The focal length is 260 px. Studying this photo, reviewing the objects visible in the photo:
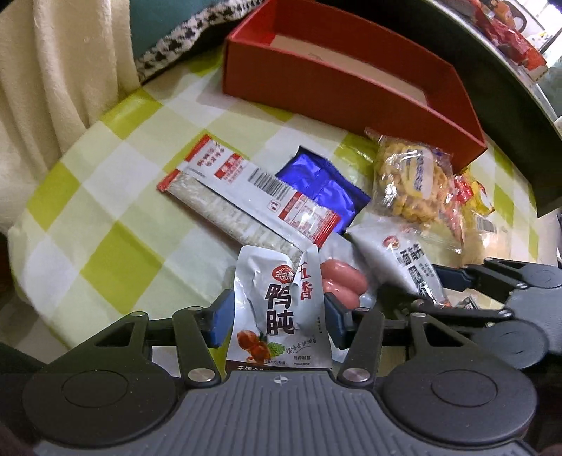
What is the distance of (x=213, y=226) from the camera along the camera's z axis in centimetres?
19.7

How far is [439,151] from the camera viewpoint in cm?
21.2

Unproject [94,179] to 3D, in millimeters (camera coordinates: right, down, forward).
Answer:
(-161, -50, 183)

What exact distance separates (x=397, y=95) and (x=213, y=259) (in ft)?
0.688

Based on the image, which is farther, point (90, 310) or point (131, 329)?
point (90, 310)

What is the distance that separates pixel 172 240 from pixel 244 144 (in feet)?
0.341

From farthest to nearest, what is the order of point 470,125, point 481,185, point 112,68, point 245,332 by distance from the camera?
point 481,185 → point 470,125 → point 112,68 → point 245,332

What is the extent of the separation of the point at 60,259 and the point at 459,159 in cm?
40.1

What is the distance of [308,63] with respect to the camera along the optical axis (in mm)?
187

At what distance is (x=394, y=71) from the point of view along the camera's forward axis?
313mm

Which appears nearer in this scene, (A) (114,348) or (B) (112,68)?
(A) (114,348)

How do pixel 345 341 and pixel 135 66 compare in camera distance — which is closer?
pixel 345 341

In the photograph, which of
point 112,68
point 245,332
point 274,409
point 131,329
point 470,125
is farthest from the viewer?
point 470,125

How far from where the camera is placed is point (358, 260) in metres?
0.199

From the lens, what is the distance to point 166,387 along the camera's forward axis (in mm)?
52

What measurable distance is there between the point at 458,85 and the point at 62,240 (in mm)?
483

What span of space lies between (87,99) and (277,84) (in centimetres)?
18.4

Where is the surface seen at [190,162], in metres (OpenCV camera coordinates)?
(-0.073, -0.060, 0.199)

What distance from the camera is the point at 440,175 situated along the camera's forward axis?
207 millimetres

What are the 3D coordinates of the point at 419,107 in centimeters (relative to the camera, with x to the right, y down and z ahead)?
(12.8, -11.9, 19.5)

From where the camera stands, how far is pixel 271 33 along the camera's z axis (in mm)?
294

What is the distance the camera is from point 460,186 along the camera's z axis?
0.785 feet

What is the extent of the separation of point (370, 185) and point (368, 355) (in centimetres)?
19.5
